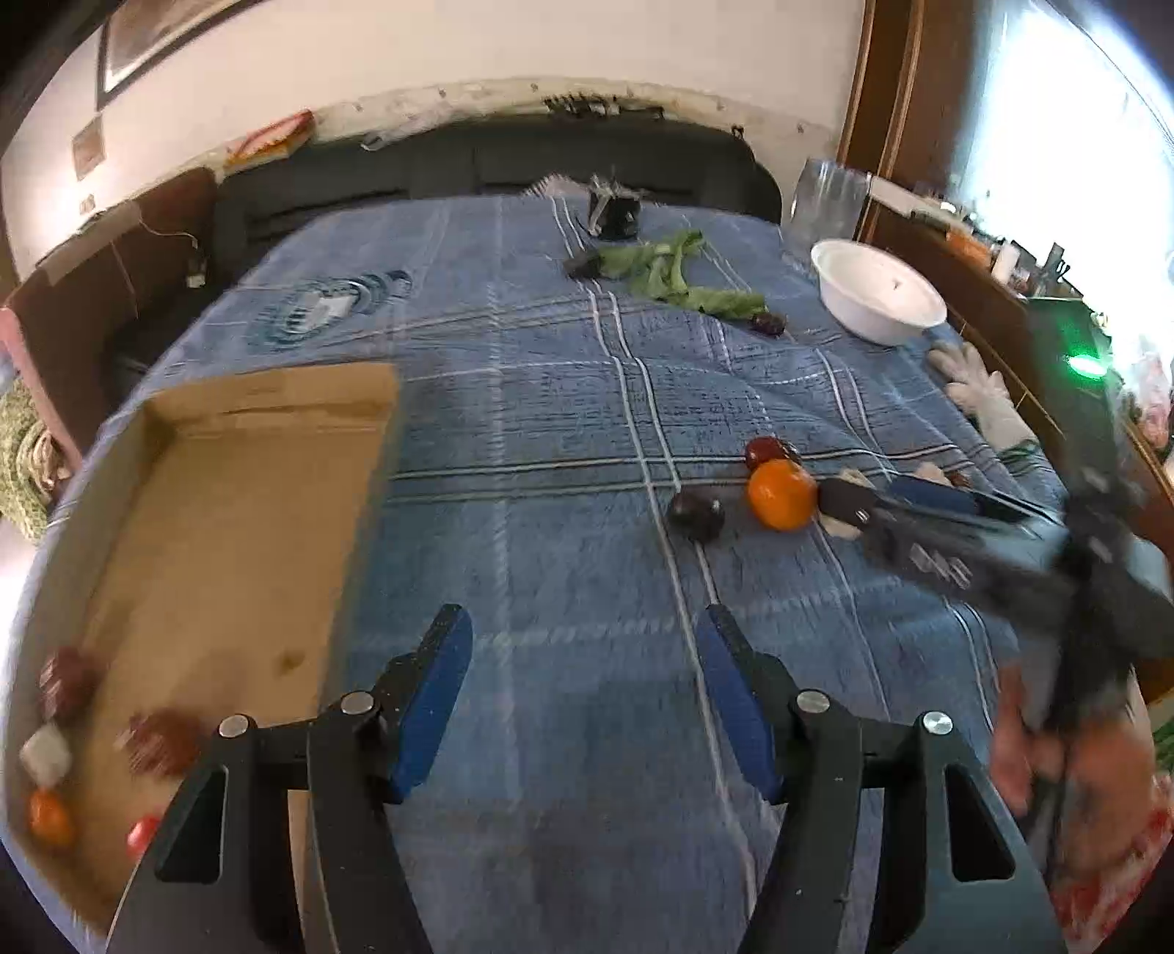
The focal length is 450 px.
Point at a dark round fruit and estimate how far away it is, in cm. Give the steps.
Pixel: (695, 514)
Endpoints: (688, 538), (702, 495)
Apparent size = sqrt((702 - 688)^2 + (538 - 495)^2) = 45 px
Physical size: about 2.0 cm
Depth = focal length * physical size / apparent size = 450 * 2.0 / 45 = 20.0 cm
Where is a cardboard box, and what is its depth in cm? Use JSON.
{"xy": [205, 555], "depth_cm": 16.2}
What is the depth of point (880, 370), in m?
0.312
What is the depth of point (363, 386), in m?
0.207
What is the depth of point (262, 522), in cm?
17.8
